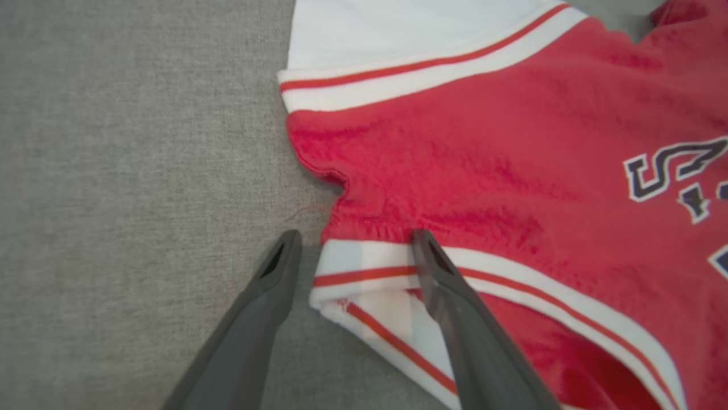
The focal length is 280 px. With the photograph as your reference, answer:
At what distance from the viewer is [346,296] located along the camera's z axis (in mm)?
95

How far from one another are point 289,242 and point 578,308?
0.12 metres

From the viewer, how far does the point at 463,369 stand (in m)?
0.07

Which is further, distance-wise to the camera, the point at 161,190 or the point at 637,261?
the point at 637,261

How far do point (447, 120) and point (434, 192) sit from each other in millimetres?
33

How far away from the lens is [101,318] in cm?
8.1

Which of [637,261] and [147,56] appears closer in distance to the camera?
[147,56]

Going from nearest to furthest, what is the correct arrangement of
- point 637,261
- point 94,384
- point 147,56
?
point 94,384
point 147,56
point 637,261

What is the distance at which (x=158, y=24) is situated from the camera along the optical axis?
0.11m

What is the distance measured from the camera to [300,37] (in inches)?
4.49

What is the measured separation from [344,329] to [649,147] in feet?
0.60

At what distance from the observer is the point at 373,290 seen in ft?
0.32

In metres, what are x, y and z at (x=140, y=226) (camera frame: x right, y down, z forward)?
(-0.071, 0.008, 0.088)

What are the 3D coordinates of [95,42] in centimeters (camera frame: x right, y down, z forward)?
(-10.3, -6.2, 10.1)

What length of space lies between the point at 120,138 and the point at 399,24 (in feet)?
0.40

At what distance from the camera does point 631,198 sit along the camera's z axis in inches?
5.29

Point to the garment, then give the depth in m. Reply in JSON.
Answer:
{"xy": [512, 142], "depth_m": 0.124}

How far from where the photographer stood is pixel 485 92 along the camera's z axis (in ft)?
0.42
